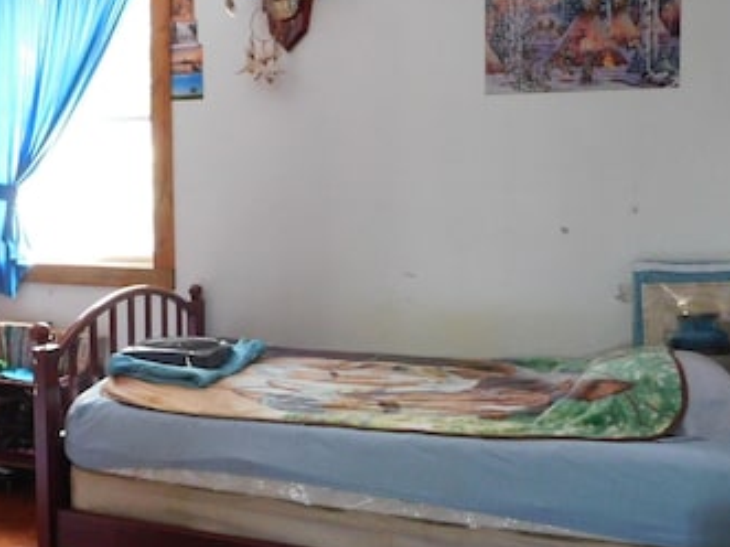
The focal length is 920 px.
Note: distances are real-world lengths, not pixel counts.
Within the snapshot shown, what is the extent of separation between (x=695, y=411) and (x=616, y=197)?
1087 millimetres

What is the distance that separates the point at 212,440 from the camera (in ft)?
7.94

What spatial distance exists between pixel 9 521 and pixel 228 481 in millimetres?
1441

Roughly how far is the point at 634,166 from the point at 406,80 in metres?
0.83

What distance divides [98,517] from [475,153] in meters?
1.77

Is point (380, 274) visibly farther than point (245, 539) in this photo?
Yes

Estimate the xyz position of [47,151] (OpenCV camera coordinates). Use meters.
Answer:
(-1.32, -0.51, 3.71)

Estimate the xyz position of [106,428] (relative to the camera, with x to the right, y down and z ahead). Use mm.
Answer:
(-726, 438, 2513)

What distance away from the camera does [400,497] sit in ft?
7.41

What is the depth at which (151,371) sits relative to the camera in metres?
2.78

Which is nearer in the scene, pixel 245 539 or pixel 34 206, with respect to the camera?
pixel 245 539

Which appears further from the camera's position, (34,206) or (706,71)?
(34,206)

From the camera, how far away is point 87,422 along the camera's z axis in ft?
8.32

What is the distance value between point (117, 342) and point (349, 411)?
1.50m

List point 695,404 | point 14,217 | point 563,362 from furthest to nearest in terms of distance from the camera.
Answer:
point 14,217, point 563,362, point 695,404

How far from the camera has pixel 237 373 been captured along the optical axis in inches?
116

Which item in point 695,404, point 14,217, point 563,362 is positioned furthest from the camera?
point 14,217

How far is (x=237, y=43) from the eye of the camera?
3502 millimetres

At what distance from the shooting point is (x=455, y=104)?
10.9ft

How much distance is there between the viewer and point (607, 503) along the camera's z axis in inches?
83.2

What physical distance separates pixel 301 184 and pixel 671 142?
1294 millimetres

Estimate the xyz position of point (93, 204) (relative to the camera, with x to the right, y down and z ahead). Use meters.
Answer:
(-1.17, -0.30, 3.86)

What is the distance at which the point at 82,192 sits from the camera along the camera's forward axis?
12.7 ft
